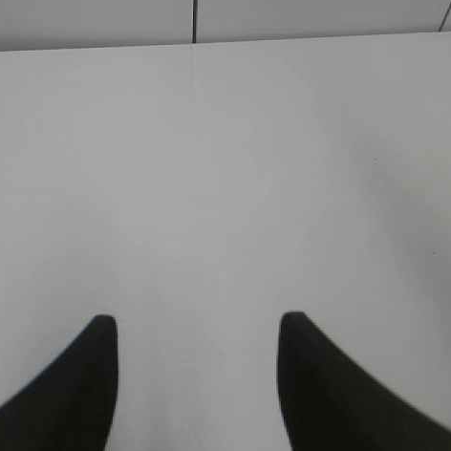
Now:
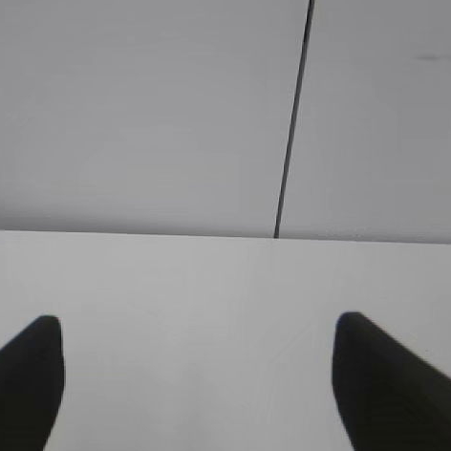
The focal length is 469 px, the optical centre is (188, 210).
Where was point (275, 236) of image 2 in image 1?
[194, 41]
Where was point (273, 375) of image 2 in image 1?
[188, 134]
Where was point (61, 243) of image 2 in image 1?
[3, 58]
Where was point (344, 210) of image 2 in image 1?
[250, 12]
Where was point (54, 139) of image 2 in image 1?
out of view
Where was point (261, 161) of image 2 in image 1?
out of view
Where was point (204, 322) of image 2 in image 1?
[134, 106]
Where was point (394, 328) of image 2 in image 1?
[281, 98]
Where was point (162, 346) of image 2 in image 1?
[102, 123]
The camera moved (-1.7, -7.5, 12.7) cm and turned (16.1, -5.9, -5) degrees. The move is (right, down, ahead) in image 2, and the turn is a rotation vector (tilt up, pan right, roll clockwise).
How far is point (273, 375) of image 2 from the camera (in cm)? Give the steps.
Same point in image 1: (188, 134)
Lens distortion: small
Corrected for the turn = (188, 134) rotated by (-16.1, 5.9, 5) degrees = (237, 269)
Parallax in y = 269 - 375 = -106 px
Pixels from centre = 269 - 210 = 59 px
Depth = (focal length * move down - pixels from centre * move ahead) / parallax = (469 * (-7.5) - 59 * 12.7) / (-106) = (-3517.5 - 749.3) / (-106) = -4266.8 / (-106) = 40.3 cm
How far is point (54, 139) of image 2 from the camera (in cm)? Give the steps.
Same point in image 1: out of view, so can't triangulate
Depth by eye ~ 54.4 cm
